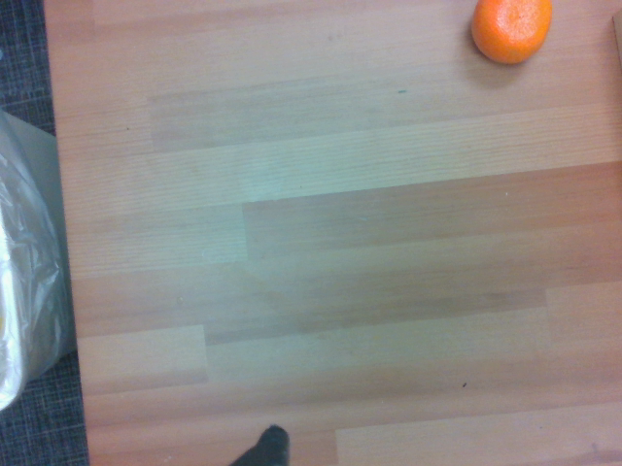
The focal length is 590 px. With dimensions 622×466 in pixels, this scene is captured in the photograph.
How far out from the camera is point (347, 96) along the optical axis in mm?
412

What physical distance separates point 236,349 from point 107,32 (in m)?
0.238

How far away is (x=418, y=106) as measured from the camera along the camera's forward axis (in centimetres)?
41.1

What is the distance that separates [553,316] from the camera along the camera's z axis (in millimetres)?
401

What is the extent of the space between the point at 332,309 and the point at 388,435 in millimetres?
92

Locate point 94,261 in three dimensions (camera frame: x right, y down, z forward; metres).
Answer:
(-0.149, 0.023, 0.406)

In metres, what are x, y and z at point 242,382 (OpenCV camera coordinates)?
(-0.047, 0.106, 0.401)

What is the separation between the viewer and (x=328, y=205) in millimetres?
407

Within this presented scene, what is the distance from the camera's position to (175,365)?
402 mm

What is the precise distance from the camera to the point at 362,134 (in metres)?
0.410

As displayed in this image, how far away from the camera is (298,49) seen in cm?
41.4

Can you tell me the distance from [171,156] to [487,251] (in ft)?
0.744

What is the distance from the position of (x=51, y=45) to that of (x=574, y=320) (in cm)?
40.6

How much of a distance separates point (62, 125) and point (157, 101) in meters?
0.067

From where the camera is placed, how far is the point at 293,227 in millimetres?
406

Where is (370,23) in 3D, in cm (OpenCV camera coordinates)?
(4.1, -14.3, 41.6)

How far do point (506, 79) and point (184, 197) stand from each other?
23.8cm

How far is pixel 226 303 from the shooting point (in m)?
0.403
